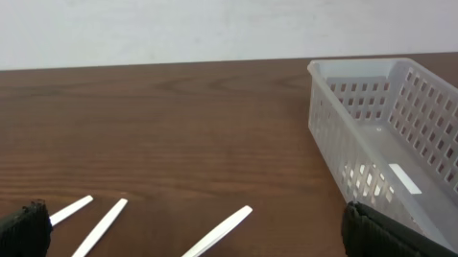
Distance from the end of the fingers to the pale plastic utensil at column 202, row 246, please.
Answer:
0.197m.
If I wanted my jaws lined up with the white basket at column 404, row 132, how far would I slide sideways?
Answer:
Right 0.255m.
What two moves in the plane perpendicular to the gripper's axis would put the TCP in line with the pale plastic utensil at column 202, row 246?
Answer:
Right 0.009m / down 0.155m.
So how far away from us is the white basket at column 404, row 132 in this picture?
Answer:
0.372m.
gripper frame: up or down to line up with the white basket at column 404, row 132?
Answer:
Down.
